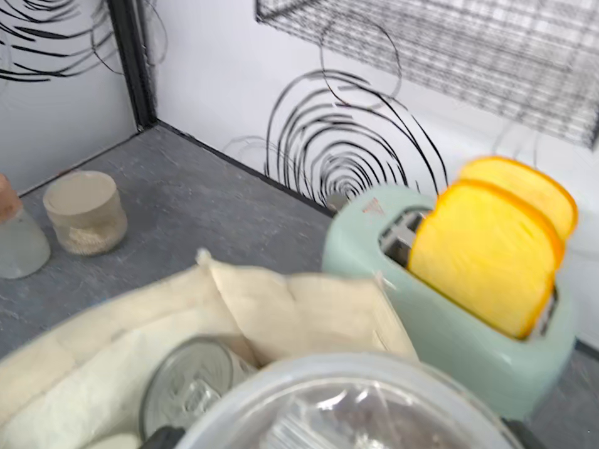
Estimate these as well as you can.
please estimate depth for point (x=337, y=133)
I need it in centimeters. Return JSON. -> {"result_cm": 60.9}
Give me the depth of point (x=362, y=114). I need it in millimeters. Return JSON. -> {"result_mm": 568}
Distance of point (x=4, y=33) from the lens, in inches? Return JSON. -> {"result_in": 23.9}
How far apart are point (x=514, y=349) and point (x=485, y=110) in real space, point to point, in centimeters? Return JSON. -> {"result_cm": 26.9}
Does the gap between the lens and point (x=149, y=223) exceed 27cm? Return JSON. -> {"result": true}
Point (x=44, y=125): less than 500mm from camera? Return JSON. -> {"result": false}
